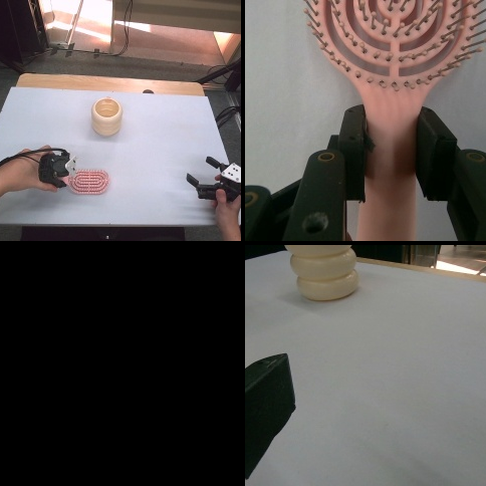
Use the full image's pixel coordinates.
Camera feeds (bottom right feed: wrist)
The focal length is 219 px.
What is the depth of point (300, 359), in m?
0.234
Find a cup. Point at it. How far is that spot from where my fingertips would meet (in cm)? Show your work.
Where the fingertips would meet: pixel (400, 377), depth ≈ 11.2 cm
Cup: pixel (323, 275), depth ≈ 32.2 cm
Ahead = object depth - fingertip depth = 32.2 - 11.2 = 21.0 cm
Right of the fingertips ≈ -9.7 cm
Down from the fingertips ≈ -13.9 cm
Total distance = √(ahead² + right² + down²) = √(21.0² + (-9.7)² + (-13.9)²) = 27.0 cm
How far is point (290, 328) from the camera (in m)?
0.288
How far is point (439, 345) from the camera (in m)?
0.240
